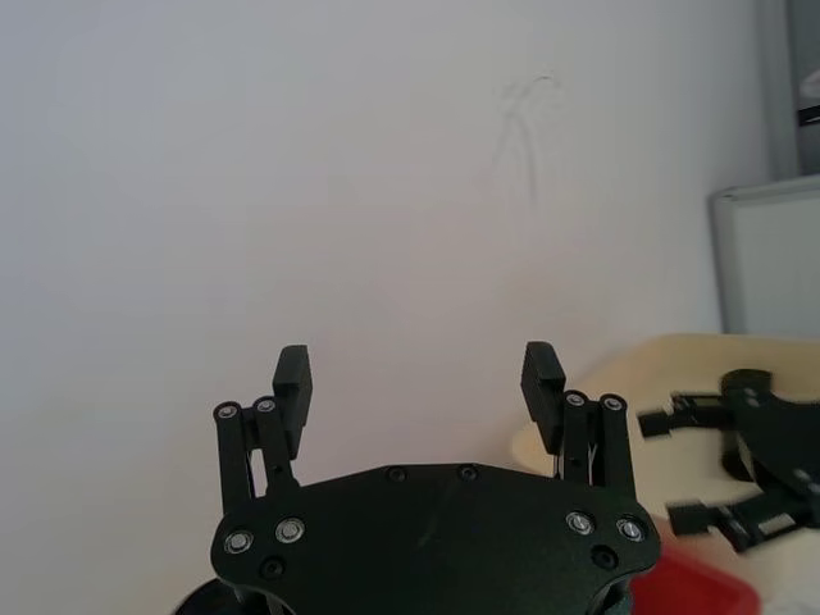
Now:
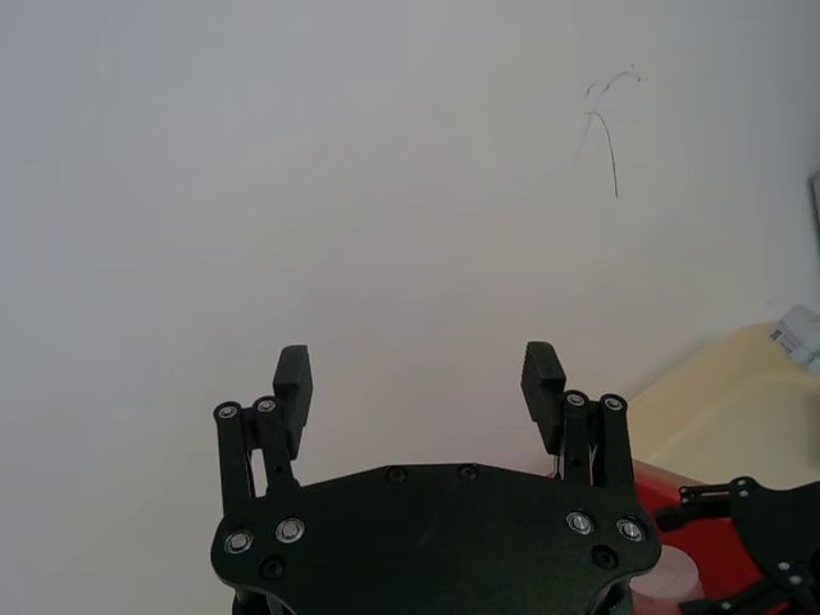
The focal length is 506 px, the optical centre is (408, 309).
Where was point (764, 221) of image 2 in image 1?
[671, 237]
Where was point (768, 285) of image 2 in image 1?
[673, 300]
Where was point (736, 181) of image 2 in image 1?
[647, 196]
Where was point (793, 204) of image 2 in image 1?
[696, 223]
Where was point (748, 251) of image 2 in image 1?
[657, 266]
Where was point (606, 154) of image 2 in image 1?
[525, 159]
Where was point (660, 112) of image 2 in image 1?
[579, 121]
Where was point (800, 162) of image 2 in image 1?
[701, 183]
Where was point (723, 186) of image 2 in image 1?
[635, 201]
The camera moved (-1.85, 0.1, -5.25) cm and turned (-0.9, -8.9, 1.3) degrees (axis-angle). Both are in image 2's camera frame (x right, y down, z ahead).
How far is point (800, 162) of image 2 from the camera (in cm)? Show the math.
In image 1: (701, 183)
Lens distortion: small
Without the rotation = (701, 183) rotated by (0.9, 8.9, -1.3) degrees = (815, 151)
Shift in x = 815 - 800 = 15 px
Pixels from centre = 815 - 408 = 407 px
Depth = (focal length * move right - pixels from centre * move ahead) / shift = (506 * (-1.85) - 407 * (-5.25)) / 15 = (-936.1 - (-2136.75)) / 15 = 1200.65 / 15 = 80.0 cm
